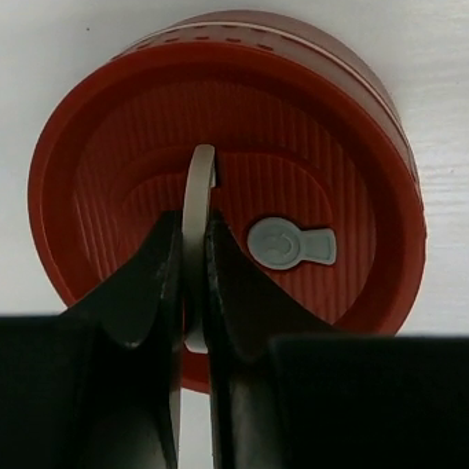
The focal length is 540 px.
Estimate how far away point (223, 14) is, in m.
0.167
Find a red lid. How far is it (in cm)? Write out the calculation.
Location: (300, 121)
Endpoints: (38, 145), (417, 182)
Span in the image = sqrt((417 - 38)^2 + (182 - 145)^2) = 381 px
True span: about 9.9 cm
Distance = focal length * true span / span in the image = 540 * 9.9 / 381 = 14.0 cm
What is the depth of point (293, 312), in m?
0.082
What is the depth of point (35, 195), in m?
0.153
